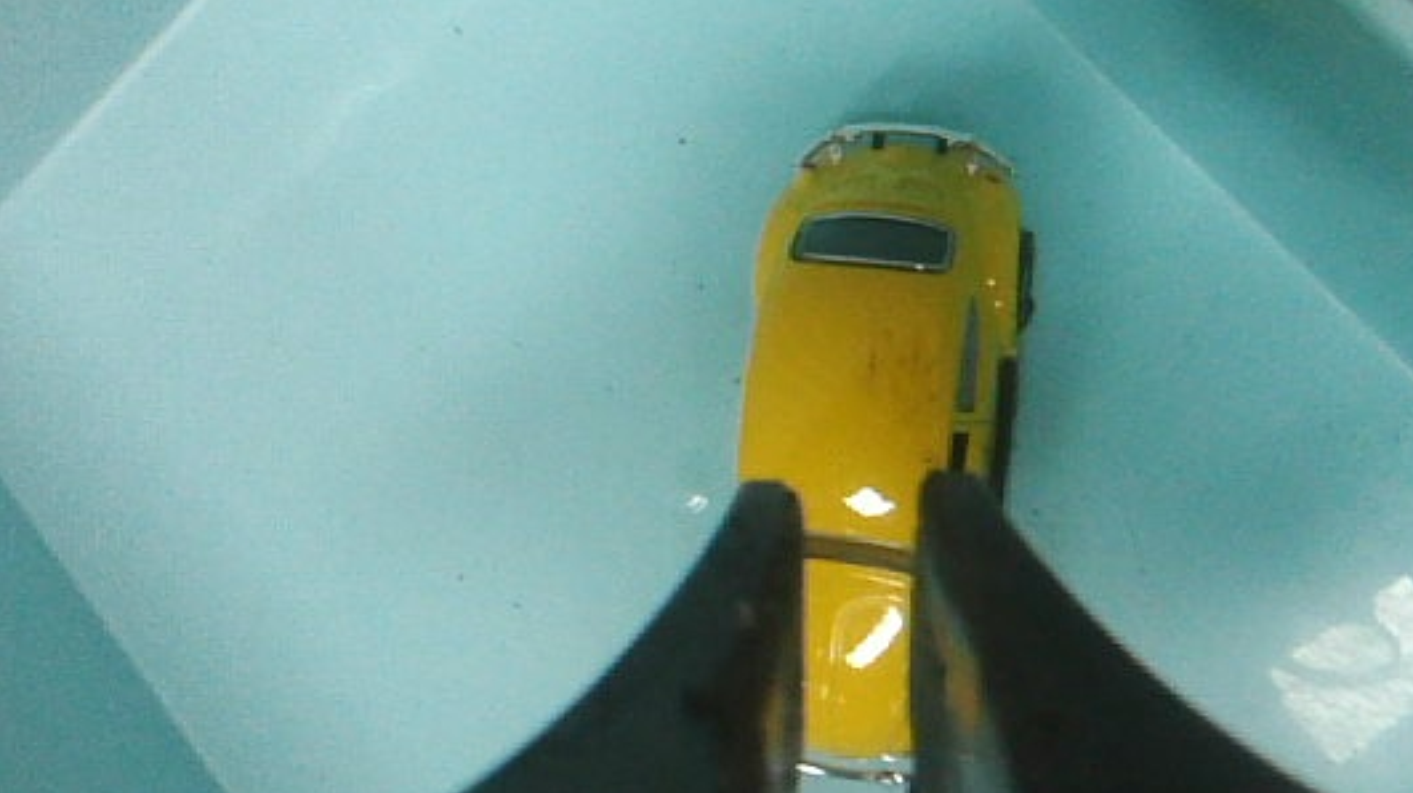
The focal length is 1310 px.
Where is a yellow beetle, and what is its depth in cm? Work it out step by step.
Location: (887, 411)
Edges: (846, 772), (909, 129)
Apparent size = √((909 - 846)² + (772 - 129)²) = 646 px
True size ≈ 10.4 cm
Depth = focal length · true size / apparent size = 1310 · 10.4 / 646 = 21.1 cm
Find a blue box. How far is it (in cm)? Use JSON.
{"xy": [339, 291], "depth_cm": 26.2}
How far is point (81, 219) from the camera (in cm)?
27.5
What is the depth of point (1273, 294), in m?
0.227
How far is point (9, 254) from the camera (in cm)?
27.8
